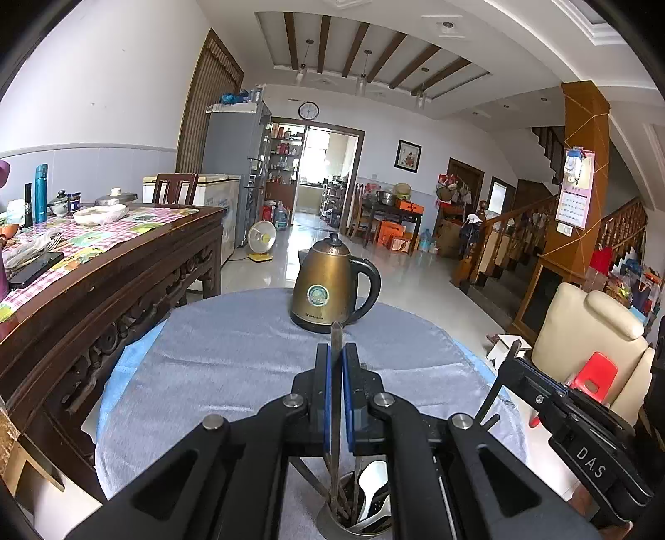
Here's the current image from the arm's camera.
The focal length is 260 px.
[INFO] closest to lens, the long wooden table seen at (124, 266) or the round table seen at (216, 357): the long wooden table
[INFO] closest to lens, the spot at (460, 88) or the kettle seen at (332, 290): the kettle seen at (332, 290)
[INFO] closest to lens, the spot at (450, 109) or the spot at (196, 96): the spot at (196, 96)
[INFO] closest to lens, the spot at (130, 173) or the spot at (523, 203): the spot at (130, 173)
